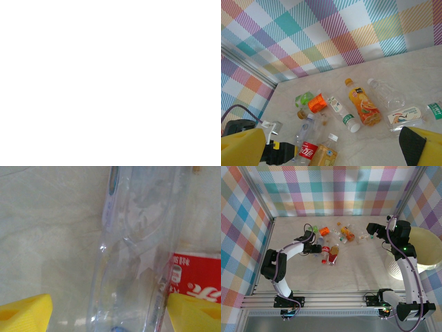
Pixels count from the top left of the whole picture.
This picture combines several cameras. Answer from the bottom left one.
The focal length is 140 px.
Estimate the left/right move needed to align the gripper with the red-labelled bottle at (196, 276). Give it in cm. right 6.0 centimetres
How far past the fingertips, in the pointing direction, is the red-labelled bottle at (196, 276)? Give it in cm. 0.6 centimetres
